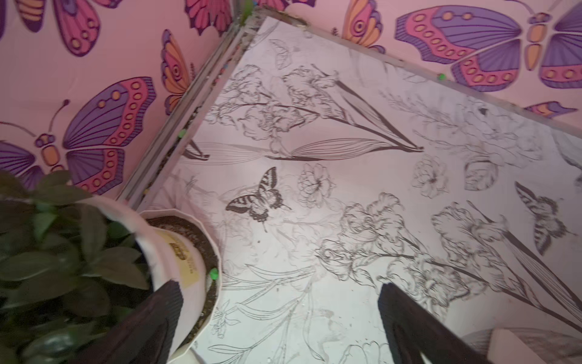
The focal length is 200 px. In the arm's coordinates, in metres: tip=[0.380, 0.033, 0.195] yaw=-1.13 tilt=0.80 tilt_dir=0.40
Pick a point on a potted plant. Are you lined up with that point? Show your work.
Potted plant: at (62, 251)
Where the gripper would land if lowered vertically: (275, 267)
Offset right in the image ≈ -0.121 m
Offset up in the image ≈ 0.018 m
Image right, in the arm's axes = (cos(yaw), sin(yaw)) = (cos(-1.13), sin(-1.13)) = (0.427, -0.904)
Image up, in the arm's axes = (-sin(yaw), cos(yaw)) = (0.904, 0.427)
Move = offset right · image right + offset up · image up = -0.121 · (0.427, -0.904) + 0.018 · (0.904, 0.427) = (-0.035, 0.117) m
Goal = tip + move = (0.380, 0.033) + (-0.035, 0.117) = (0.345, 0.150) m
Length of the move = √((-0.035)² + 0.117²) = 0.122 m
Lined up (within 0.02 m)? 0.122 ≥ 0.02, so no
